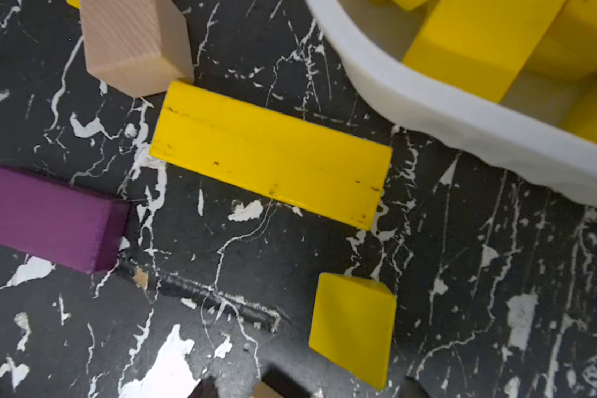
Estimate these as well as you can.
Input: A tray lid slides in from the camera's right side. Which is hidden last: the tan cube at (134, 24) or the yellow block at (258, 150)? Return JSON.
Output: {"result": "the tan cube"}
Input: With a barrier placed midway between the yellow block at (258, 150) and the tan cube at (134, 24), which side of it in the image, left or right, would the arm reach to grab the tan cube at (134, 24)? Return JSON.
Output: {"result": "left"}
